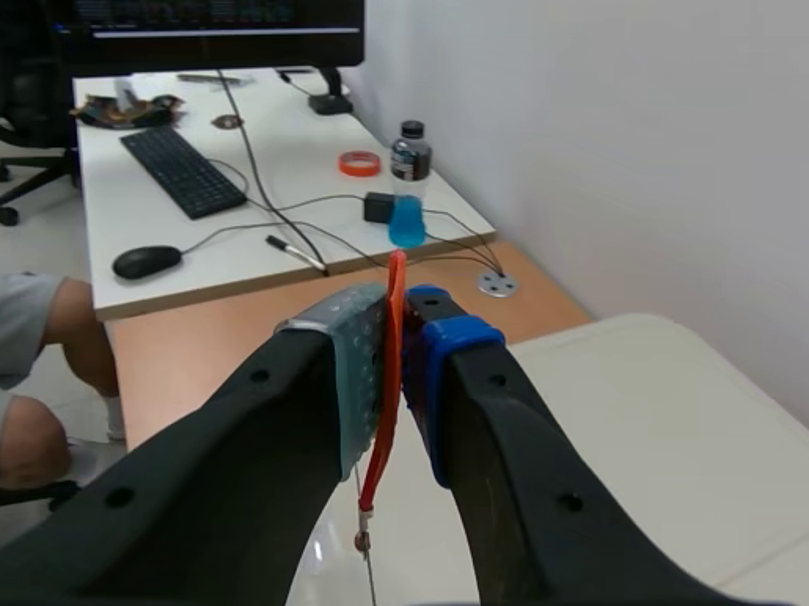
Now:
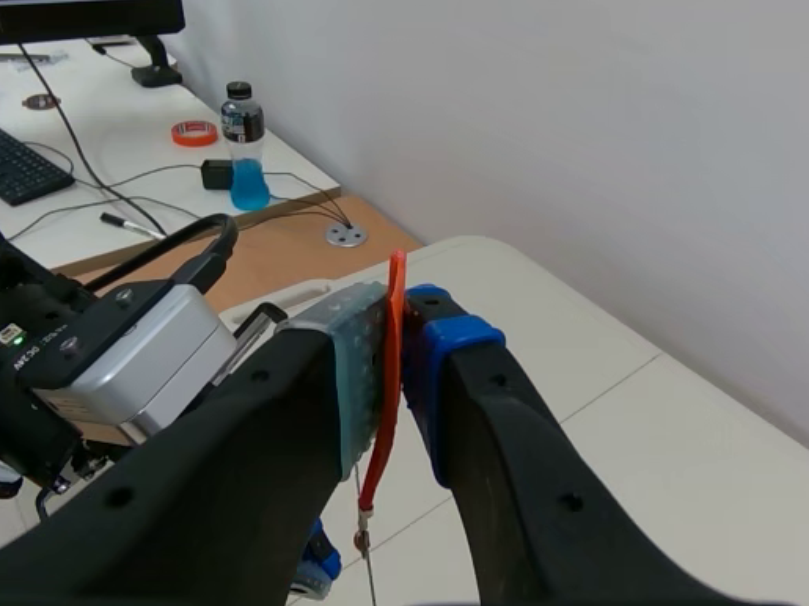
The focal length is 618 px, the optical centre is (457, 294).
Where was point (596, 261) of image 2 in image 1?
[784, 356]
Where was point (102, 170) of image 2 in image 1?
[273, 193]
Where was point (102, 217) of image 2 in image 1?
[268, 239]
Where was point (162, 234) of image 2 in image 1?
[320, 262]
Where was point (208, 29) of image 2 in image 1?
[385, 64]
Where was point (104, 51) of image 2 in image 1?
[288, 78]
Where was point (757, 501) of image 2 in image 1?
out of view
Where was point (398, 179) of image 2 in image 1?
[559, 233]
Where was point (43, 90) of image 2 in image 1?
[230, 111]
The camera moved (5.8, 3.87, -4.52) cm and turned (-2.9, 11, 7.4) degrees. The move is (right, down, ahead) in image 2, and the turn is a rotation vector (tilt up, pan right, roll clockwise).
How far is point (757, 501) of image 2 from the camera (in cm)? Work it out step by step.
Same point in image 1: out of view, so can't triangulate
Estimated depth ≈ 48.5 cm
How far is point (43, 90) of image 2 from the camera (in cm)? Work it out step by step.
Same point in image 1: (230, 111)
Lens distortion: small
Corrected for the turn = (230, 111) rotated by (2.9, -11, -7.4) degrees = (51, 99)
Disparity in y = 99 - 90 = 9 px, too small to triangulate
Estimated depth ≈ 140.5 cm
